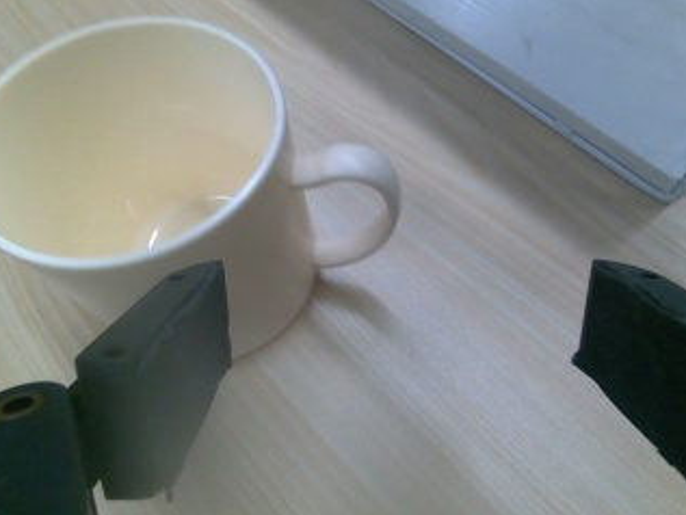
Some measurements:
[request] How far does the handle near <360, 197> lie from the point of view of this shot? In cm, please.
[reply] 22 centimeters
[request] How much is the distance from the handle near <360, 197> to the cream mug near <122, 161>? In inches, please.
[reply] 4 inches
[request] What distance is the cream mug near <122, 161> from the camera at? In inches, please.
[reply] 7 inches
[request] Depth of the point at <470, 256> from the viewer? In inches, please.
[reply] 8 inches
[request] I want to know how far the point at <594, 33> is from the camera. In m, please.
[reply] 0.24 meters
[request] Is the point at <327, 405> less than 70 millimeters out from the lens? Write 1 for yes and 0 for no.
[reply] 0
